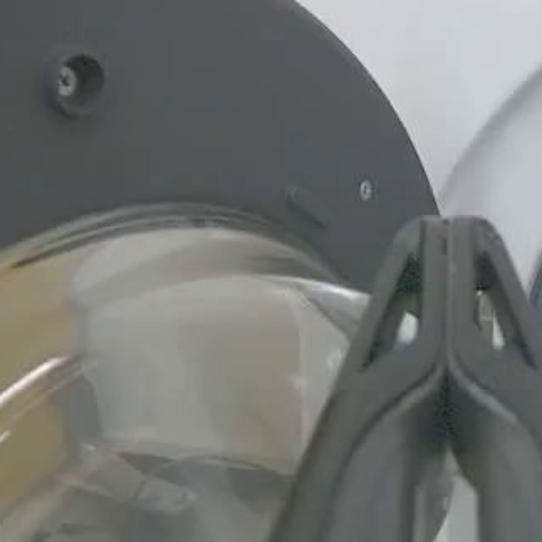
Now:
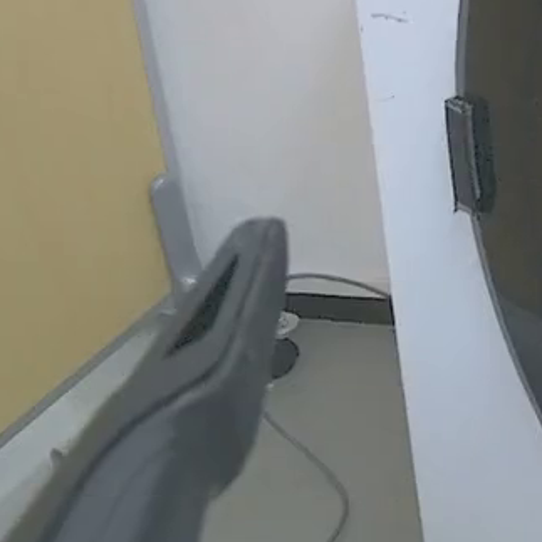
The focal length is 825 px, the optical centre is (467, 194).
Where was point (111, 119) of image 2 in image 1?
hidden
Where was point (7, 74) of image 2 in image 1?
out of view
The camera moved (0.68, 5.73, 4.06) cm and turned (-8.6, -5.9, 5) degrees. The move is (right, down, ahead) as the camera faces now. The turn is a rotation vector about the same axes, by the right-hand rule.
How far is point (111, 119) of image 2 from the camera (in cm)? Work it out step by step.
In image 1: hidden, so can't triangulate
Estimated depth ~ 105.8 cm
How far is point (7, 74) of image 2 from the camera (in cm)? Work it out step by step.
In image 1: out of view, so can't triangulate
Estimated depth ~ 89.2 cm
